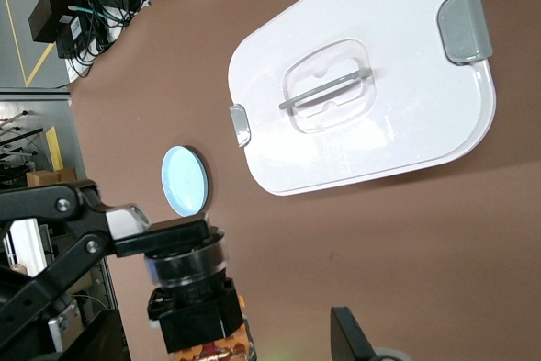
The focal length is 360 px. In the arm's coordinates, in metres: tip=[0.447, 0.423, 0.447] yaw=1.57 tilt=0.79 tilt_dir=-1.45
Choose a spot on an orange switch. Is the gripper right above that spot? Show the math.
Orange switch: at (198, 317)
Where the gripper would land: (474, 178)
Gap right in the image ≈ 0.020 m, after correcting for the viewing angle (in raw pixels, the point is left of the landing spot)
Gap up in the image ≈ 0.020 m, after correcting for the viewing angle (in raw pixels, the point is below the landing spot)
Image right, in the arm's axes = (cos(yaw), sin(yaw)) = (cos(1.57), sin(1.57)) = (0.001, 1.000)
Image up, in the arm's axes = (-sin(yaw), cos(yaw)) = (-1.000, 0.001)
Move = gap right * image right + gap up * image up = 0.020 * (0.001, 1.000) + 0.020 * (-1.000, 0.001) = (-0.020, 0.020) m
Target = tip + move = (0.447, 0.423) + (-0.020, 0.020) = (0.427, 0.443) m
Distance to move = sqrt((-0.020)^2 + 0.020^2) = 0.028 m
Lined up (within 0.02 m)? 0.028 >= 0.02, so no
